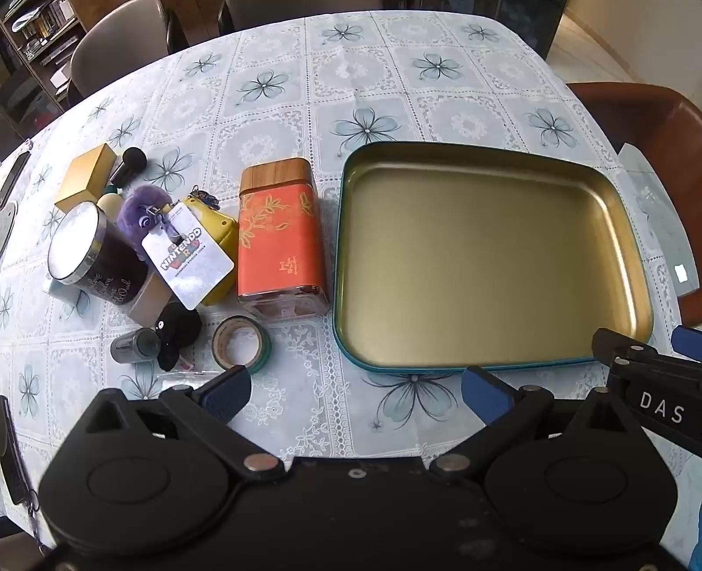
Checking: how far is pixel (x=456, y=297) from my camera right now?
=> Approximately 27.7 cm.
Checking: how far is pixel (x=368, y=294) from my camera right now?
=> Approximately 28.1 cm.
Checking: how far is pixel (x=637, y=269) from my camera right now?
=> Approximately 25.0 cm.
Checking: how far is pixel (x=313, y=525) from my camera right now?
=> Approximately 4.4 cm.
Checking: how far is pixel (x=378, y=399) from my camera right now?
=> Approximately 25.6 cm.
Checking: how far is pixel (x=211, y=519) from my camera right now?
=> Approximately 4.2 cm.
